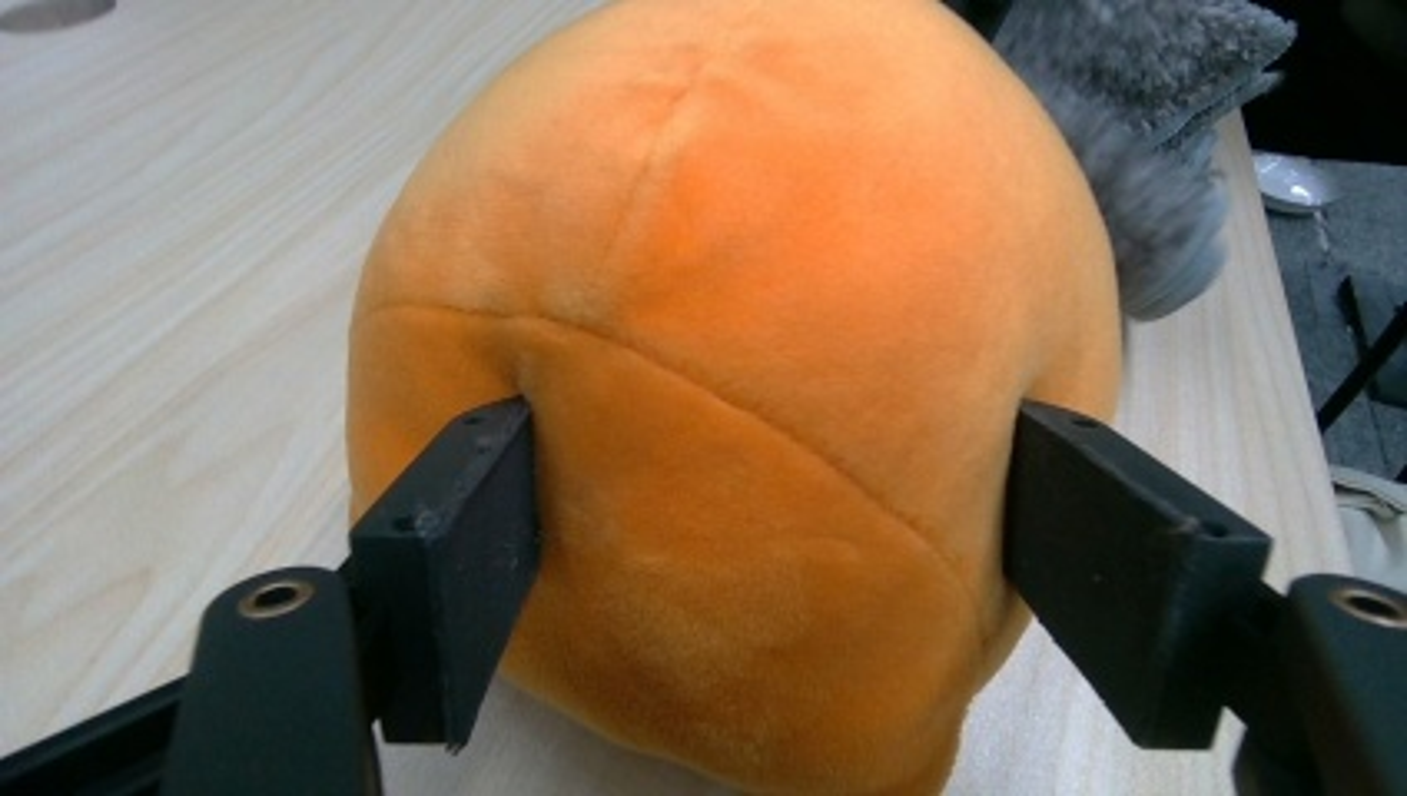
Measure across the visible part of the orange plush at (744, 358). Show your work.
True span: about 8.5 cm
Edge pixels: (390, 215), (1008, 466)
Span in pixels = sqrt((1008 - 390)^2 + (466 - 215)^2) = 667 px
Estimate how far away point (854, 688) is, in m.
0.08
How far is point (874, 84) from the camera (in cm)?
8.3
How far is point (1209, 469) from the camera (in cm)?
16.8
